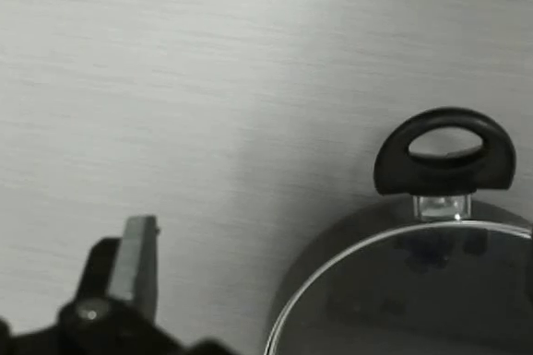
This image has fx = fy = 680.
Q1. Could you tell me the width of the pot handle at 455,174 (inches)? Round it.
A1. 2 in

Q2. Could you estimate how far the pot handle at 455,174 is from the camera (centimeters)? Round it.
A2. 43 cm

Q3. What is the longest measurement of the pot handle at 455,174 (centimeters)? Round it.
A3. 8 cm

